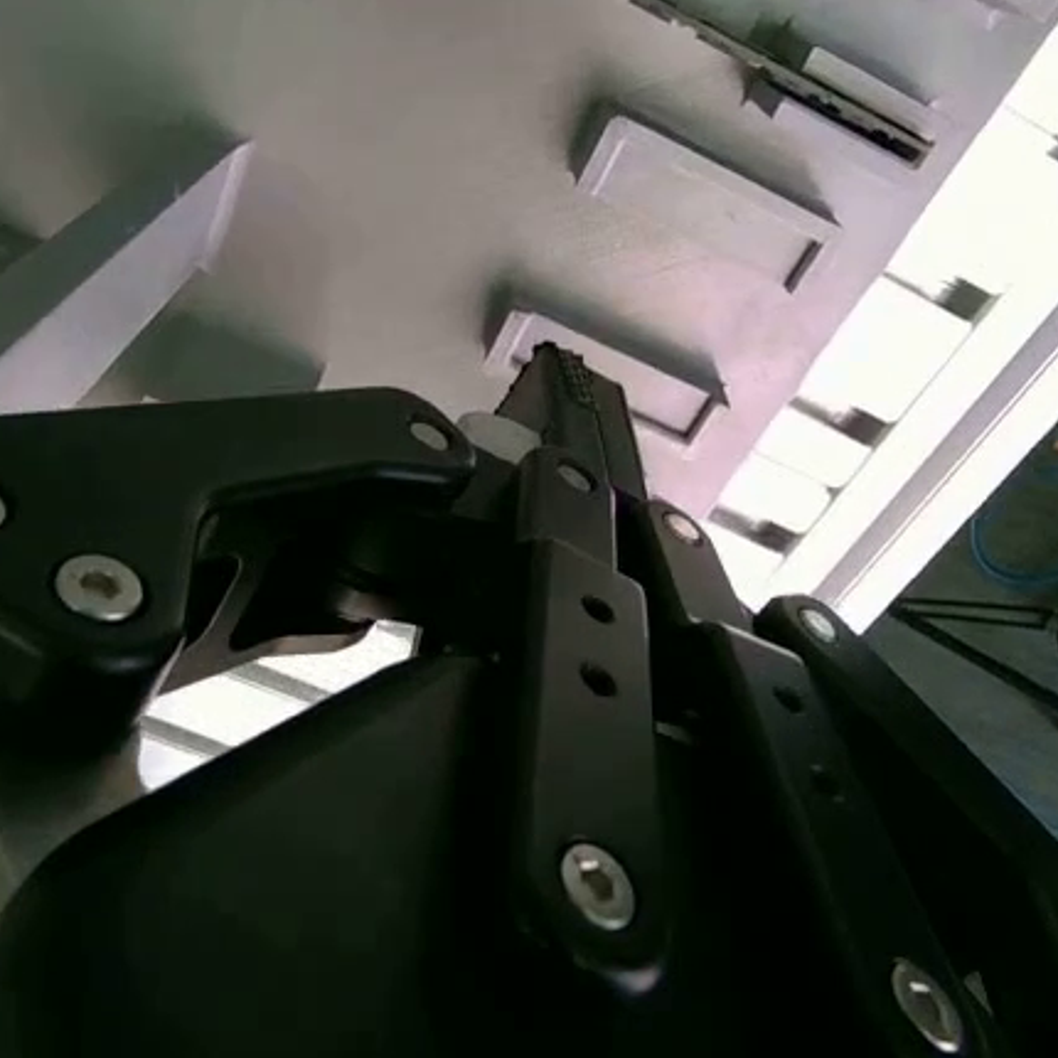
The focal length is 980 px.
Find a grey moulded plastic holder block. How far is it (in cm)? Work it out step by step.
Position in the image: (638, 171)
Edges: (594, 147), (821, 261)
Span in the image = sqrt((821 - 594)^2 + (261 - 147)^2) = 254 px
Actual span ≈ 5.5 cm
Distance from the camera = focal length * actual span / span in the image = 980 * 5.5 / 254 = 21.2 cm
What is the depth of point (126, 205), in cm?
17.1
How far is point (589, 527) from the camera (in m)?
0.114
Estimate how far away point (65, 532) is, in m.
0.079
